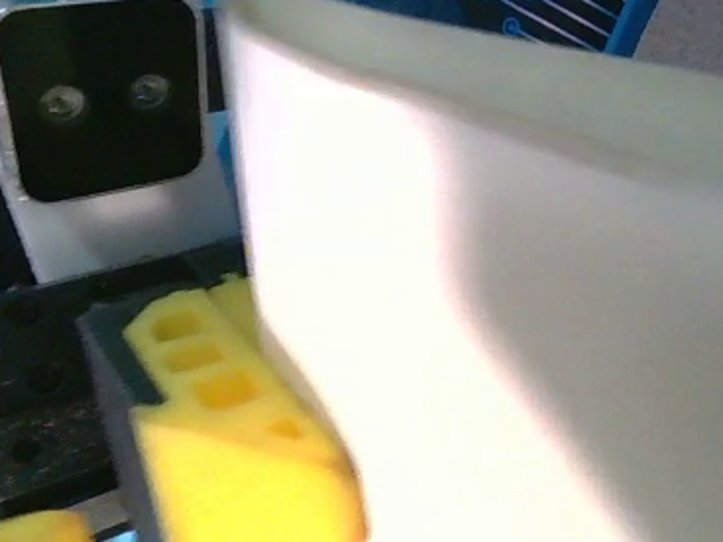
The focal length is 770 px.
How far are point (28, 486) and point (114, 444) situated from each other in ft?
0.130

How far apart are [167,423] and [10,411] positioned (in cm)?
6.1

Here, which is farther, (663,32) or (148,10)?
(663,32)

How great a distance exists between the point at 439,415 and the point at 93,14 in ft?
0.361

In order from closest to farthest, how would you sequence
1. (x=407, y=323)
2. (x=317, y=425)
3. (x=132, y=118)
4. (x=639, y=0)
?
(x=407, y=323), (x=317, y=425), (x=132, y=118), (x=639, y=0)

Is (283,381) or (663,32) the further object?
(663,32)

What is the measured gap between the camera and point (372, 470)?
0.338ft

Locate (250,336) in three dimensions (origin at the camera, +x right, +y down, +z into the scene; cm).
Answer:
(-2.0, 1.2, 13.9)

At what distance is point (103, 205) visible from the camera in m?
0.170

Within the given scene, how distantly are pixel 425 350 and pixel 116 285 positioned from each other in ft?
0.335

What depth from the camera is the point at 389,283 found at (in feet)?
0.290

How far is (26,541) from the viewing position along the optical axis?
81 mm

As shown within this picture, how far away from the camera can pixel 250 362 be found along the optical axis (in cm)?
13.1

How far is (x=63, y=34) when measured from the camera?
14.8 cm

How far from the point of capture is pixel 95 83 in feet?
0.511

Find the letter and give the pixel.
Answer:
(570, 411)

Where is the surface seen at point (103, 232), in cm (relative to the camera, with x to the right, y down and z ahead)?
(-5.8, -0.9, 17.3)

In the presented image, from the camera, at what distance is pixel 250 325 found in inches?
5.64
